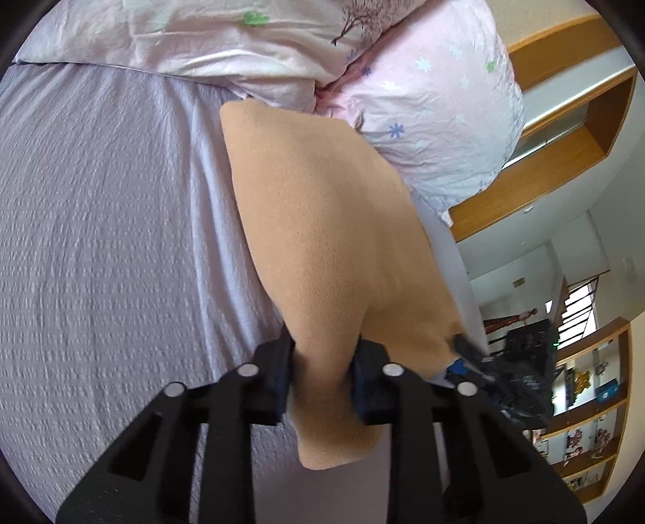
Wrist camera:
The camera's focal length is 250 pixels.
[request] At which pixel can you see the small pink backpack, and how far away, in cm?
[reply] Small pink backpack not visible.
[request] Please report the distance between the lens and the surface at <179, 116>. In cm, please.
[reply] Around 13.1 centimetres.
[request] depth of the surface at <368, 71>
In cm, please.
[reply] Around 24.3 centimetres.
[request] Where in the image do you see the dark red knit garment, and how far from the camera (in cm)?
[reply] No dark red knit garment in view.
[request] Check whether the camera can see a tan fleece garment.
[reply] Yep.
